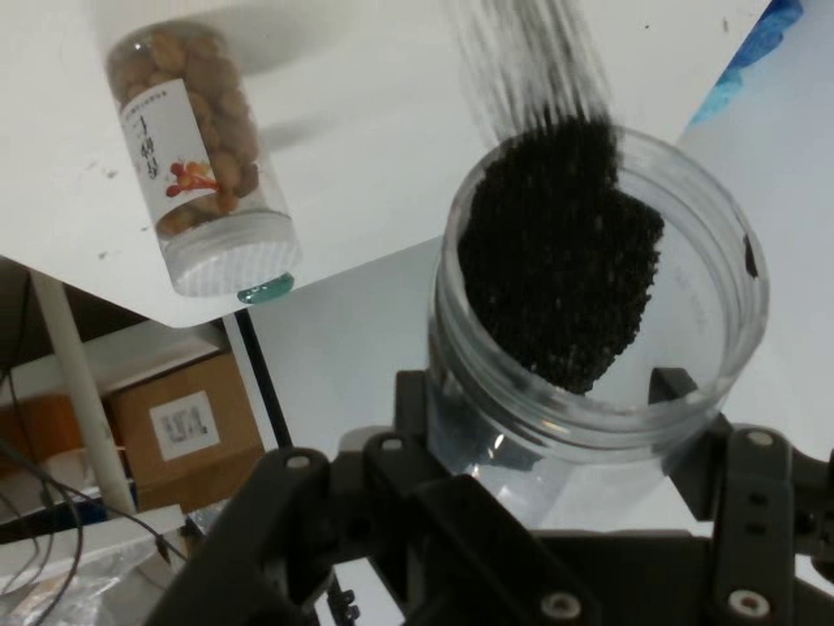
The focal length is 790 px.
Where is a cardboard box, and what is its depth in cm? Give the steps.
Location: (184, 425)
Edges: (169, 376), (210, 504)
Apparent span = sqrt((210 - 169)^2 + (504 - 376)^2) = 134 px
Real span ≈ 24.0 cm
Depth = focal length * real span / apparent span = 790 * 24.0 / 134 = 141.5 cm
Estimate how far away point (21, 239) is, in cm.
54.5
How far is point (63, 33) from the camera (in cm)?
36.6
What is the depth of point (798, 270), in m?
0.976
